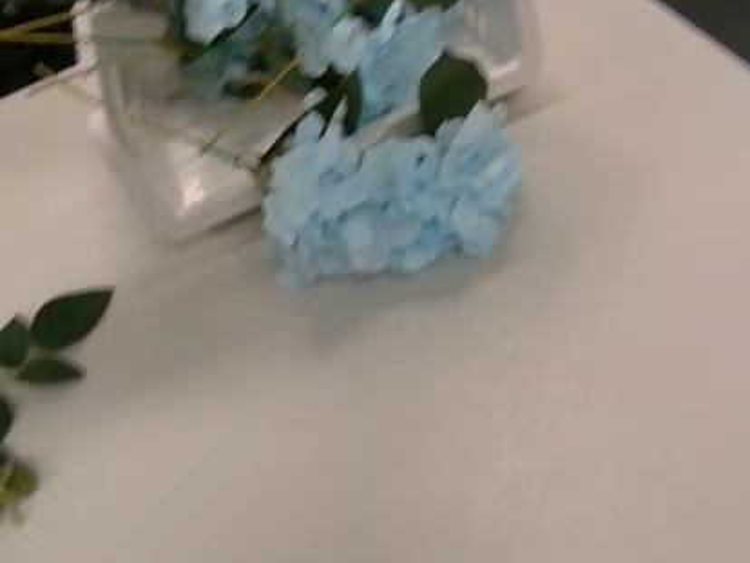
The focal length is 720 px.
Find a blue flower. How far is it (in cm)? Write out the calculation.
Location: (326, 201)
Edges: (265, 200), (515, 190)
Apparent size = √((515 − 265)² + (200 − 190)²) = 250 px
True size ≈ 18.2 cm
Depth = focal length × true size ÷ apparent size = 720 × 18.2 ÷ 250 = 52.4 cm
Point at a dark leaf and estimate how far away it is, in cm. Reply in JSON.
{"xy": [62, 323], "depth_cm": 59.1}
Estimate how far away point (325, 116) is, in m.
0.51
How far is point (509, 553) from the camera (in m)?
0.41
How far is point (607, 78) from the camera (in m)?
0.64
